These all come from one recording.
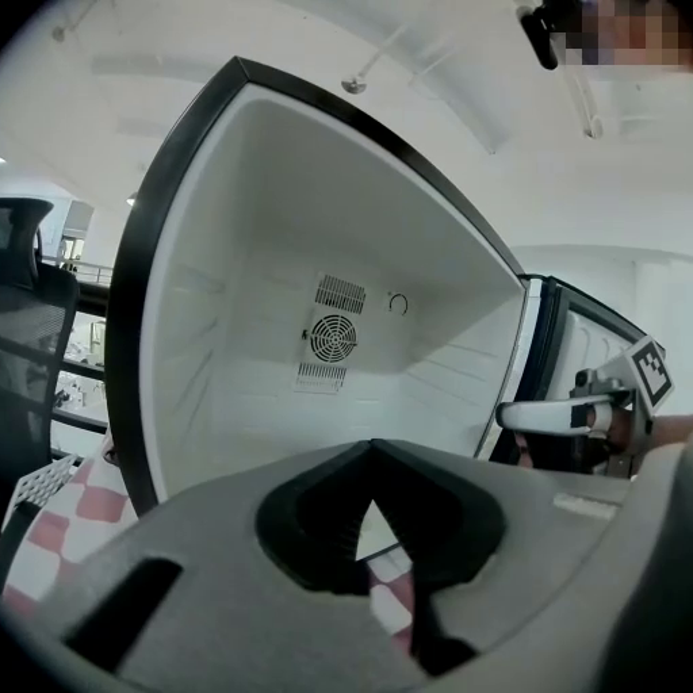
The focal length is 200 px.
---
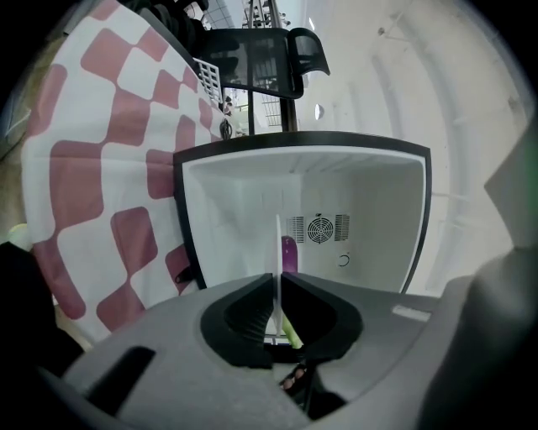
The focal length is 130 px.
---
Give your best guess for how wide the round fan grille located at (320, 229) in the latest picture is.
About 8 cm, judging by the image.
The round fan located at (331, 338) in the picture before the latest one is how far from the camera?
36 cm.
